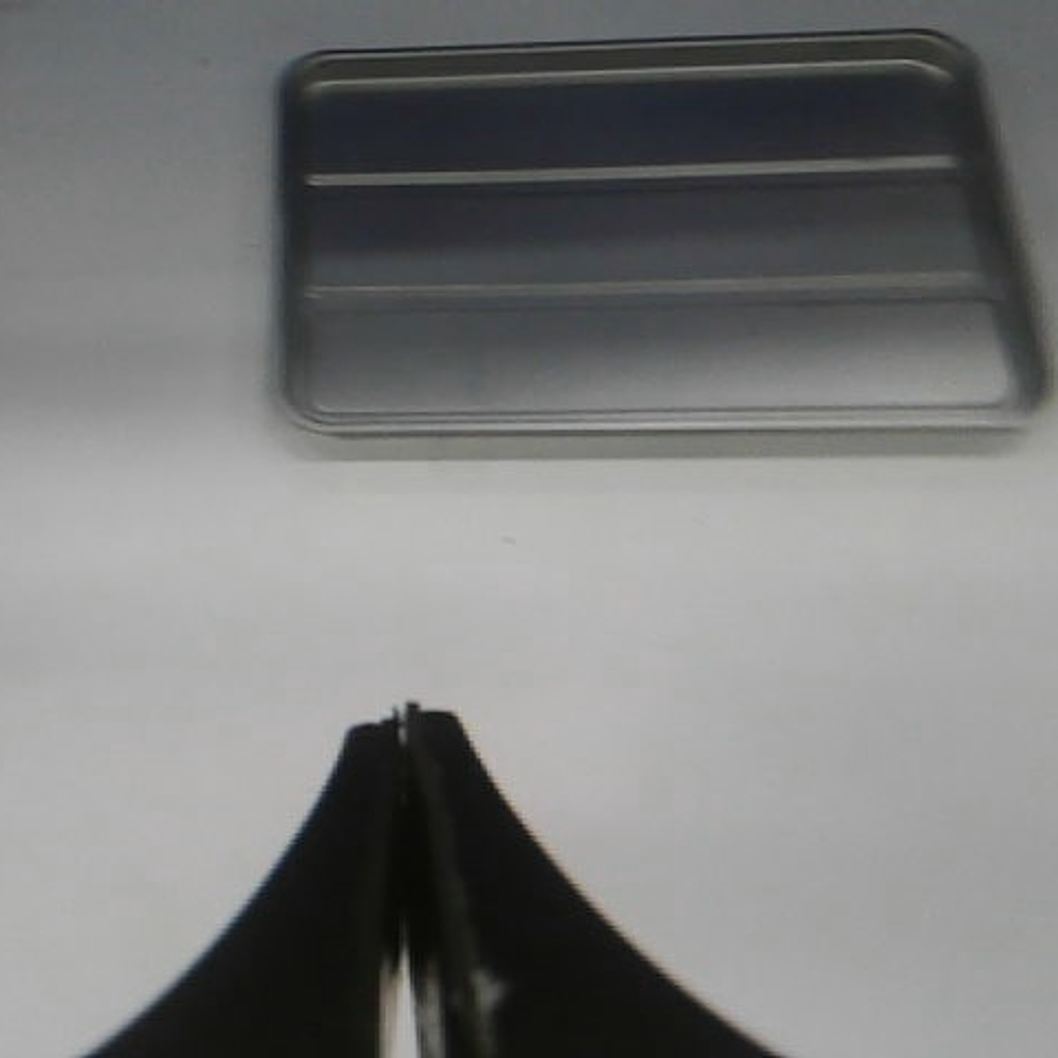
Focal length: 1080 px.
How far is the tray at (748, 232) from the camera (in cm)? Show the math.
Real size ≈ 23.4 cm
Edges: (285, 237), (1013, 228)
Apparent size = sqrt((1013 - 285)^2 + (237 - 228)^2) = 728 px
Distance = focal length * real size / apparent size = 1080 * 23.4 / 728 = 34.7 cm
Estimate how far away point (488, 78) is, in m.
0.387
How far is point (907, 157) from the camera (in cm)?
36.4
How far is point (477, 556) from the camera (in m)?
0.327
